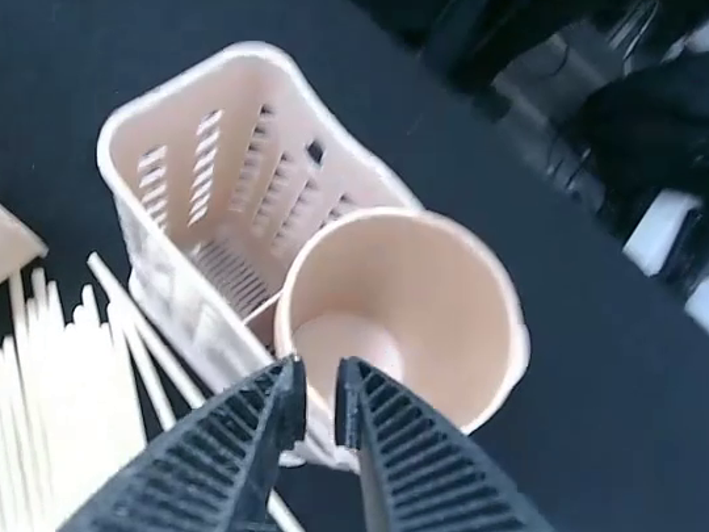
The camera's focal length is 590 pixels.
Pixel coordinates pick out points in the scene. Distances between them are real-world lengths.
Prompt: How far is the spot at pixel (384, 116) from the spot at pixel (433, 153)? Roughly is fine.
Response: ~4 cm

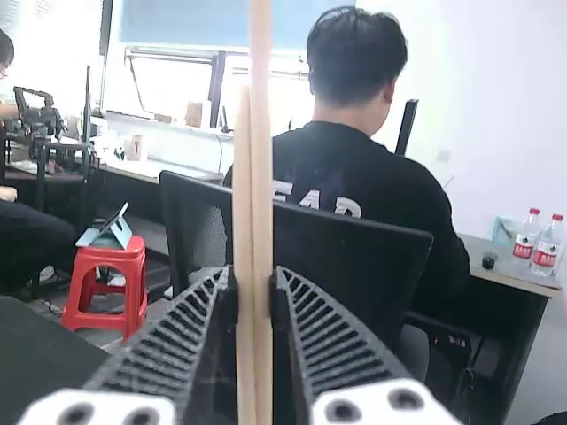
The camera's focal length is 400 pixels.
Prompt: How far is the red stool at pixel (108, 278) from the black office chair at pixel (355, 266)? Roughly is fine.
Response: ~146 cm

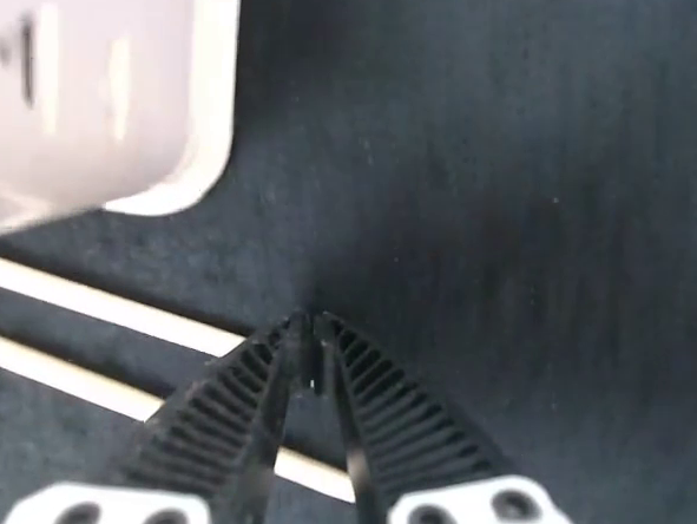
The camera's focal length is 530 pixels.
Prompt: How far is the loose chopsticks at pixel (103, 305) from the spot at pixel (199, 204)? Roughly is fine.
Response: ~4 cm

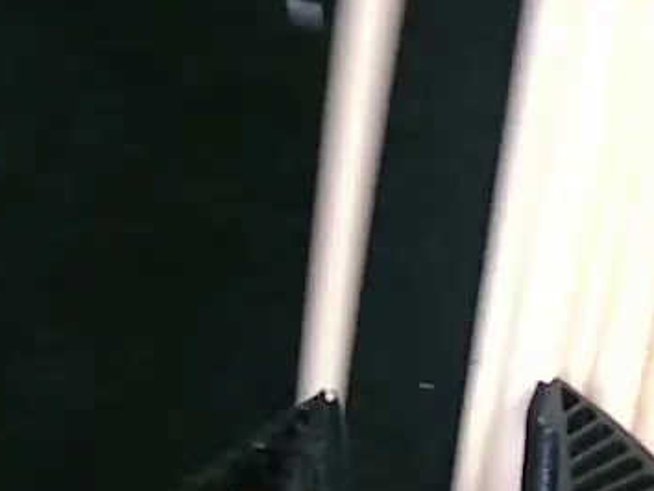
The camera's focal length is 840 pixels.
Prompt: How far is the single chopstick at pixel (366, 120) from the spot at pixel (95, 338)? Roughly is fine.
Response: ~5 cm

